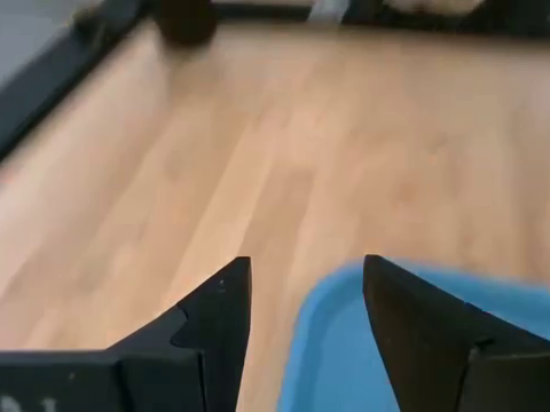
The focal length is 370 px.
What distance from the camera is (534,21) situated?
1.697 ft

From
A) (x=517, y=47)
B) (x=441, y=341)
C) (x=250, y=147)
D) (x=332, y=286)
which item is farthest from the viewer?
(x=517, y=47)

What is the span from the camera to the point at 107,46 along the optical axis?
557 mm

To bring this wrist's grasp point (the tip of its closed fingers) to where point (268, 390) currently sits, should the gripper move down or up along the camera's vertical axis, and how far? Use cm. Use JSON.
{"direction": "down", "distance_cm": 11.1}

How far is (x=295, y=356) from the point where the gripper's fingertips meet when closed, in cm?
16.4

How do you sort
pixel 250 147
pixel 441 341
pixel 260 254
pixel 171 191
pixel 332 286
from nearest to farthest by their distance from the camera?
pixel 441 341 < pixel 332 286 < pixel 260 254 < pixel 171 191 < pixel 250 147

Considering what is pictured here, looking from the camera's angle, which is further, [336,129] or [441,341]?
[336,129]

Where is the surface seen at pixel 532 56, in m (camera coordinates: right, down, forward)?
(0.346, -0.201, 0.496)

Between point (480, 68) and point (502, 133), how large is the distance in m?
0.131

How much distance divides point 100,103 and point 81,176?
0.134 m

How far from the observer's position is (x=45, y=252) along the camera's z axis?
0.344 metres

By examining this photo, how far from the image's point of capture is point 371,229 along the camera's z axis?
13.32 inches

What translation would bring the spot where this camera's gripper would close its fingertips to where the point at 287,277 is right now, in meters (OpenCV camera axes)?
(0.000, 0.040, 0.205)

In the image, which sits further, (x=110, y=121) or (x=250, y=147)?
(x=110, y=121)

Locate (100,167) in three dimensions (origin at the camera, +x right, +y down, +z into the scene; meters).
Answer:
(-0.194, -0.043, 0.410)

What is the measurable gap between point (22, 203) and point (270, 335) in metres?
0.298

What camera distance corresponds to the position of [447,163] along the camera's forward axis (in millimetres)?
383

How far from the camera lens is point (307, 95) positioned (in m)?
0.469

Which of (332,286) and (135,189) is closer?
(332,286)

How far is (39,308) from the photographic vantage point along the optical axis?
309 millimetres

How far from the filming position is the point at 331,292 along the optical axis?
0.942ft

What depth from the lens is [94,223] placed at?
0.362 m

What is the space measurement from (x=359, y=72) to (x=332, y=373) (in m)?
0.385

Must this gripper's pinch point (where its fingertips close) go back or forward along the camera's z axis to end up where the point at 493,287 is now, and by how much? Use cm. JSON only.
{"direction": "forward", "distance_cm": 16.5}

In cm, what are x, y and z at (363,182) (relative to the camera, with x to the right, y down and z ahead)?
(8.9, -2.4, 37.4)

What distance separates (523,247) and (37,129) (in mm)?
546

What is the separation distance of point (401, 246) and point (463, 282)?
0.196ft
